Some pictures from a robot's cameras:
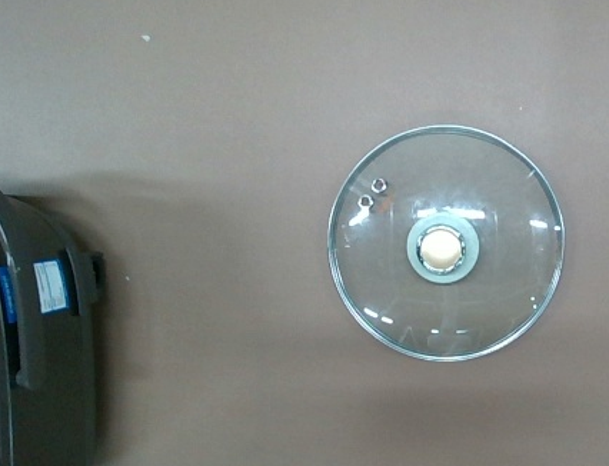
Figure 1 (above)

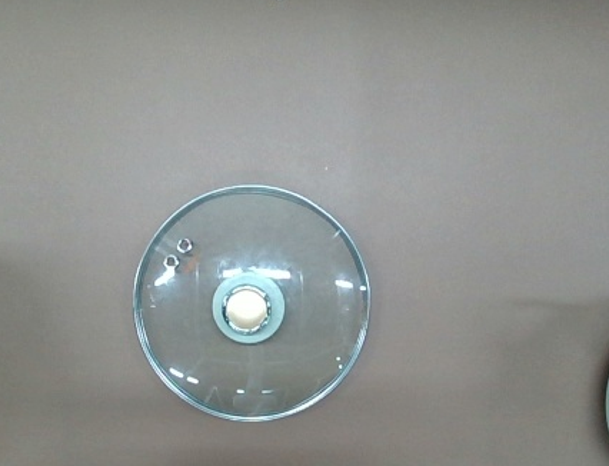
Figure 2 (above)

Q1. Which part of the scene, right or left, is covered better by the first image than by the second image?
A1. left

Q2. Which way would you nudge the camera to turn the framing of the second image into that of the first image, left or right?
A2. left

